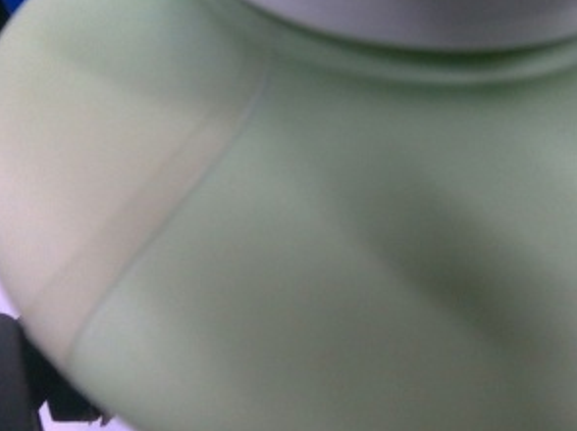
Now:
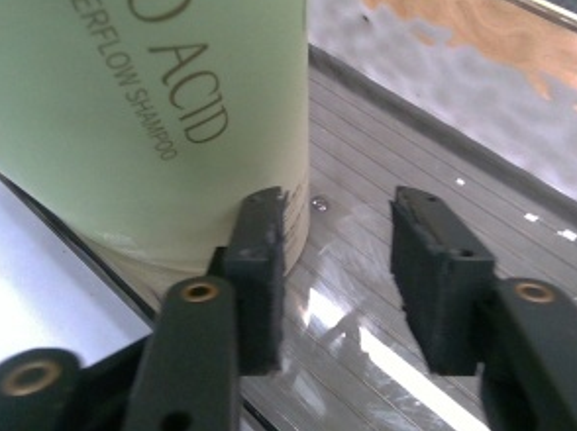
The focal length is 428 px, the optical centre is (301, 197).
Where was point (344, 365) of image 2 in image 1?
out of view
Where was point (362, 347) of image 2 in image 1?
out of view
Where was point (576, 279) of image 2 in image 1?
out of view
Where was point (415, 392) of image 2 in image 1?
out of view
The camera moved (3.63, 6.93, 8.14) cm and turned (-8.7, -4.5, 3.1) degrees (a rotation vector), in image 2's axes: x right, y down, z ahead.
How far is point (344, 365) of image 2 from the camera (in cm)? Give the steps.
In image 1: out of view, so can't triangulate
Estimated depth: about 16.1 cm
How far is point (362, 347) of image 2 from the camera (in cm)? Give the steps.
In image 1: out of view, so can't triangulate
Estimated depth: about 16.4 cm
